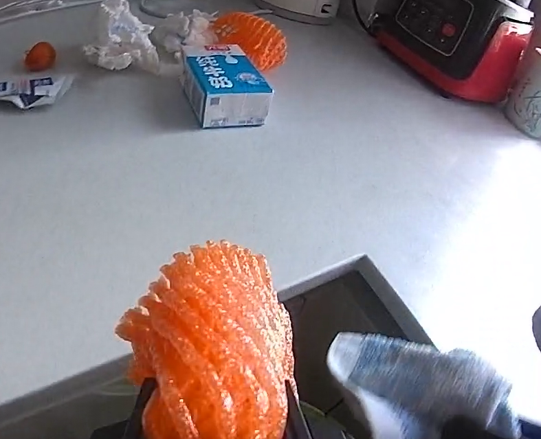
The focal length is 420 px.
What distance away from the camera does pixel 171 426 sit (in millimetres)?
83

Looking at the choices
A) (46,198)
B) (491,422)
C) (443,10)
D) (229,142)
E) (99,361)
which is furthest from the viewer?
(443,10)

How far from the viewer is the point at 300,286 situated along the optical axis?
0.953 ft

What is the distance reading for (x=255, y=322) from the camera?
0.113m

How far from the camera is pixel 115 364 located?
0.721 ft

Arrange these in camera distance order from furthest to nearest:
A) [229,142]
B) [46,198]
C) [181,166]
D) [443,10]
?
1. [443,10]
2. [229,142]
3. [181,166]
4. [46,198]

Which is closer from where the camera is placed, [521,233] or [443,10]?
[521,233]

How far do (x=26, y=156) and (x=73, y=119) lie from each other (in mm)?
63

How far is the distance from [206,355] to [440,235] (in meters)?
0.313

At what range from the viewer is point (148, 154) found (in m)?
0.341

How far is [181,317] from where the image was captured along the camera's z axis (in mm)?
107

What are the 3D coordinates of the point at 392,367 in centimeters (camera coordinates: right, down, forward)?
(5.5, 6.2, 17.2)

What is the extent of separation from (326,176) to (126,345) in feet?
0.744

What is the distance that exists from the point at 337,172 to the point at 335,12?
435 mm

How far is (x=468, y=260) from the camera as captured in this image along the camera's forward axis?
351 mm

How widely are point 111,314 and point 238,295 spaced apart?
0.148m

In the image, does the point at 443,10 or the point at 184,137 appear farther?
the point at 443,10

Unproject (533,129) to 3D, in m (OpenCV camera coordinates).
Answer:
(0.442, -0.169, 0.603)

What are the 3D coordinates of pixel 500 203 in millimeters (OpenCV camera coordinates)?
(261, -28, 433)

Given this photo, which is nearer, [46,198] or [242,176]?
[46,198]

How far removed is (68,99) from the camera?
14.86 inches

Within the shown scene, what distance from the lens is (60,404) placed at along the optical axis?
22.8cm

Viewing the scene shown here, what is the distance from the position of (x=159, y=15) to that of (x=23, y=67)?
0.229m
